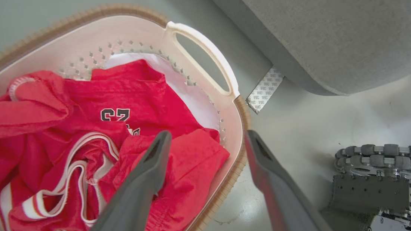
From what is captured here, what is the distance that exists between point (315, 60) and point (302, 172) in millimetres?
270

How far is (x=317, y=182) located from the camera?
1.423 feet

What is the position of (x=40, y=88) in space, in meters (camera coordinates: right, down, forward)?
(-0.158, -0.026, 0.169)

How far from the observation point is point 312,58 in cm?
30.2

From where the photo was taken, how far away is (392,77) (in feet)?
0.897

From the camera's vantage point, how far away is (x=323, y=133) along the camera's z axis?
490 millimetres

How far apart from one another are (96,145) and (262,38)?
0.315 meters

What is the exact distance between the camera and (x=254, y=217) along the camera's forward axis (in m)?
0.370

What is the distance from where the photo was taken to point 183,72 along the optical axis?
0.813 ft

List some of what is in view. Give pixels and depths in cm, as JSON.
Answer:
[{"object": "basket", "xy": [132, 35], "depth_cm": 23.0}, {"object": "seat", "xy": [337, 27], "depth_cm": 25.2}]

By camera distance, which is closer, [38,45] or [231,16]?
[38,45]

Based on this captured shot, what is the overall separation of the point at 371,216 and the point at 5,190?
515mm

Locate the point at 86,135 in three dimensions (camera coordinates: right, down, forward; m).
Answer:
(-0.144, 0.024, 0.216)

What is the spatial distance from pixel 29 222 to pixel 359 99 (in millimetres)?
800

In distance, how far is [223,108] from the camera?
0.239 meters

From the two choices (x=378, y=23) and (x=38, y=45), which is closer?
(x=38, y=45)

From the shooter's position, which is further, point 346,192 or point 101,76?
point 346,192

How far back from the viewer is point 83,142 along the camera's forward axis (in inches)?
8.29
